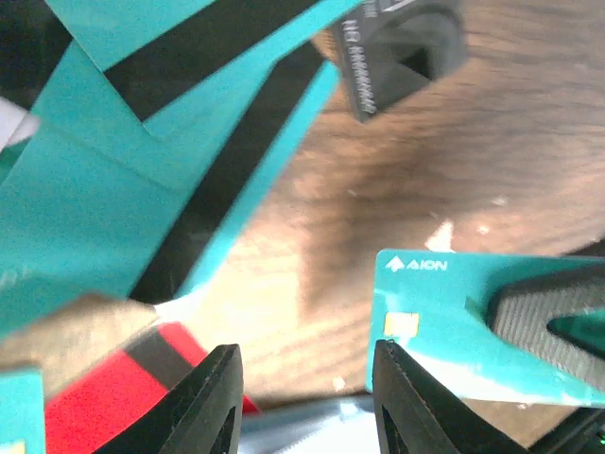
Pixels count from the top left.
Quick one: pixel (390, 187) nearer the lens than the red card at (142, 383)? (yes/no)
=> no
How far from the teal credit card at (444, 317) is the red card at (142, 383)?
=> 97 millimetres
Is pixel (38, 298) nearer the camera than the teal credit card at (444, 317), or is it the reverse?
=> pixel (38, 298)
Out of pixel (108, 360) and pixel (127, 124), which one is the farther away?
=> pixel (108, 360)
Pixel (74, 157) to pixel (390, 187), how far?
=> 102 millimetres
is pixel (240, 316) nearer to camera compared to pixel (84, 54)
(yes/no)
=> no
